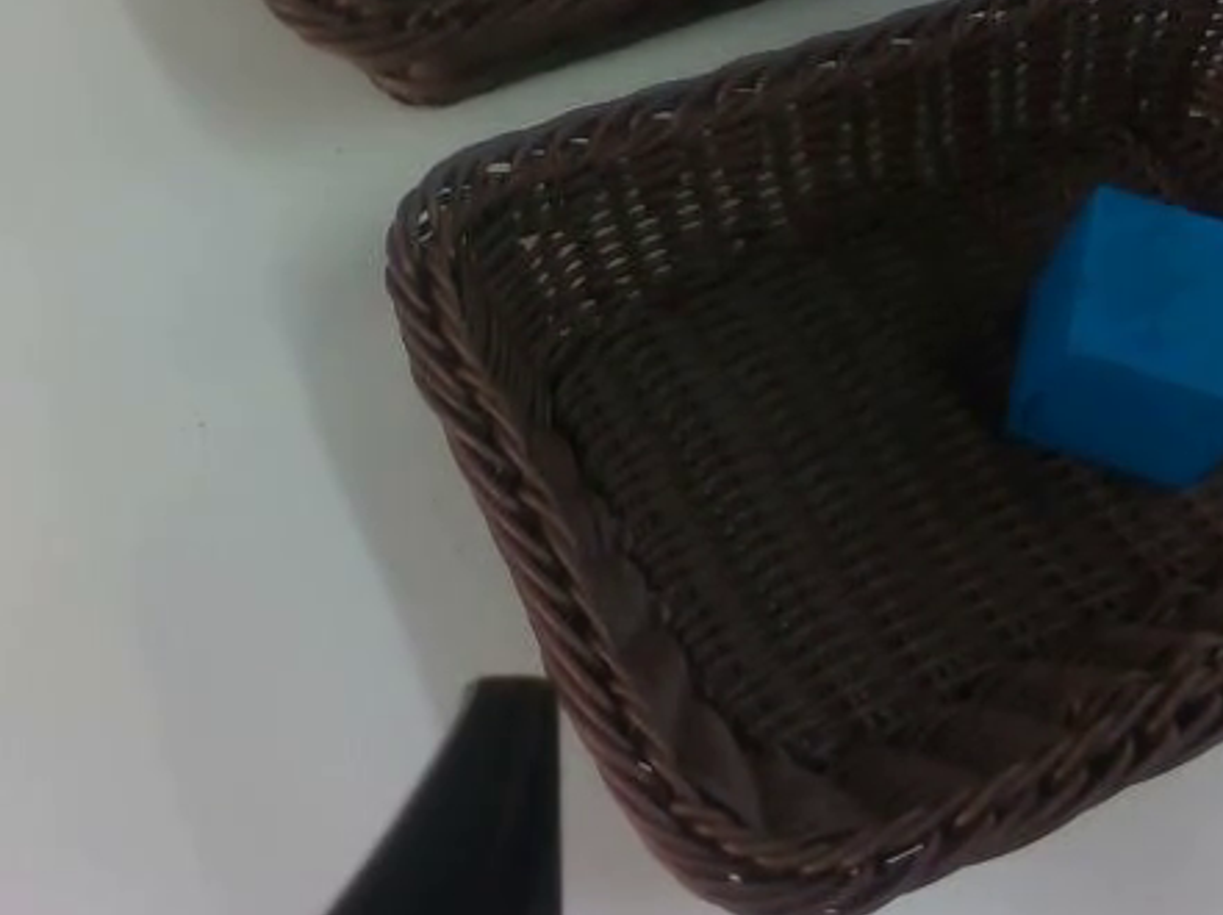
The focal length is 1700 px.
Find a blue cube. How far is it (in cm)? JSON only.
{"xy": [1155, 314], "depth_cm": 40.6}
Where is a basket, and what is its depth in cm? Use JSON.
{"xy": [863, 639], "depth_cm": 41.3}
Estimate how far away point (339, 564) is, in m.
0.422
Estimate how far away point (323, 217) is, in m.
0.469
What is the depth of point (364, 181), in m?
0.476
